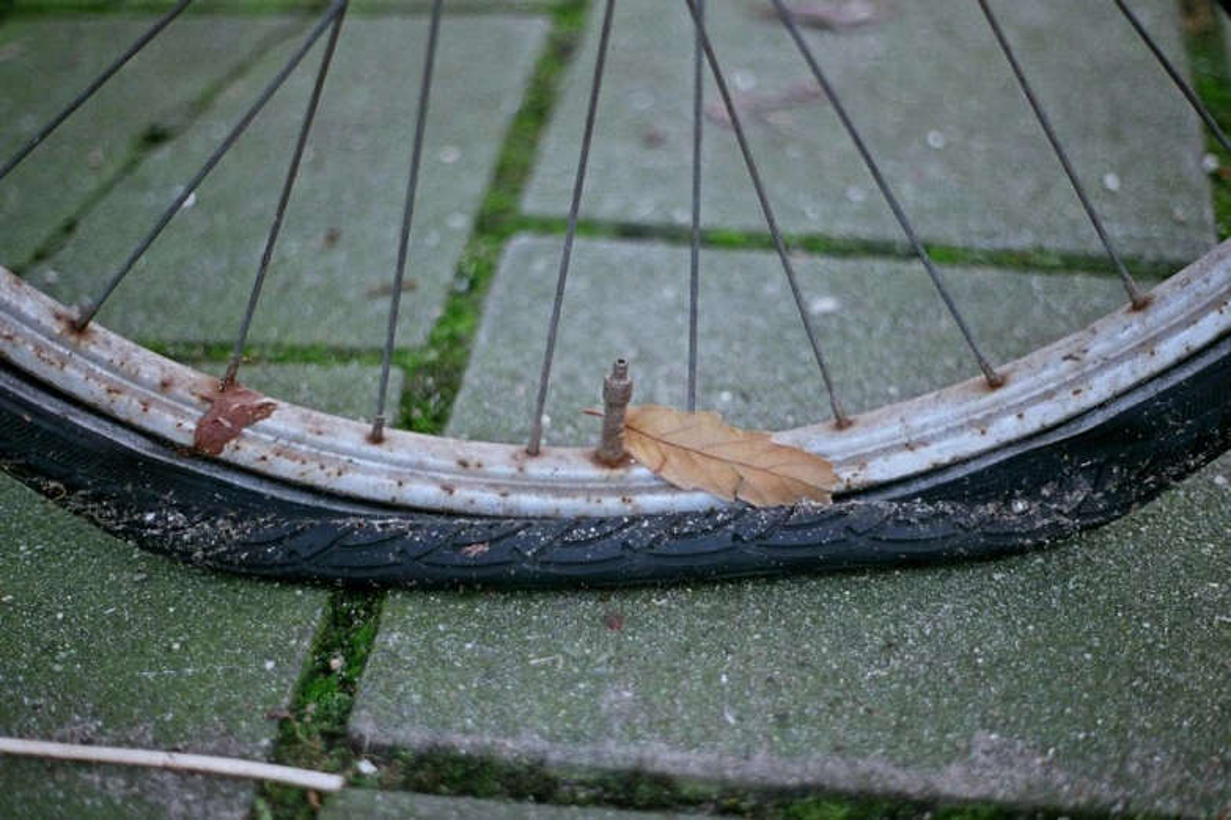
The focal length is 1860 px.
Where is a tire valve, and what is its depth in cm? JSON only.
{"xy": [615, 412], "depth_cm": 61.1}
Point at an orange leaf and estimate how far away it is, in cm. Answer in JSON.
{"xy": [723, 457], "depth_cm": 62.3}
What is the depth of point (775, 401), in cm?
69.8
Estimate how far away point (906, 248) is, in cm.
78.3
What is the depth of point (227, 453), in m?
0.615
